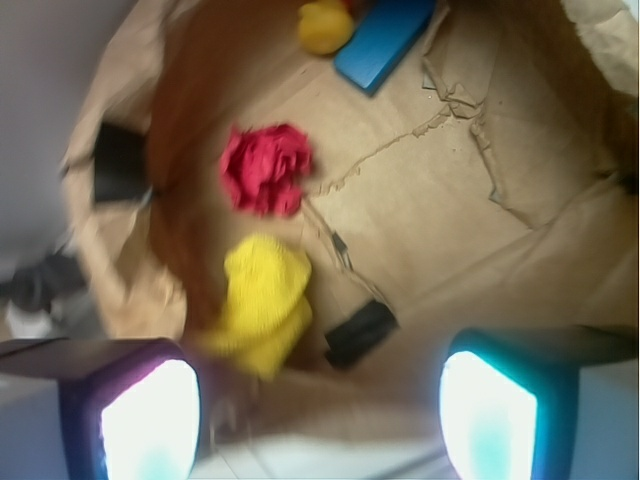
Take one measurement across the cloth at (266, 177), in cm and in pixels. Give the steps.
Physical span: about 5.0 cm
Edges: (266, 128), (266, 212)
Span in the image = 212 - 128 = 84 px
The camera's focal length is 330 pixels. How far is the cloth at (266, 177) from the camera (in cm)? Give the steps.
Depth = focal length * physical span / span in the image = 330 * 5.0 / 84 = 19.6 cm
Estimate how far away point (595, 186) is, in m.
0.17
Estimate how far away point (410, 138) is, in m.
0.20
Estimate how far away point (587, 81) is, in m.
0.16
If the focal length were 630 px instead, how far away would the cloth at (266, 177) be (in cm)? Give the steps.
Depth = focal length * physical span / span in the image = 630 * 5.0 / 84 = 37.5 cm
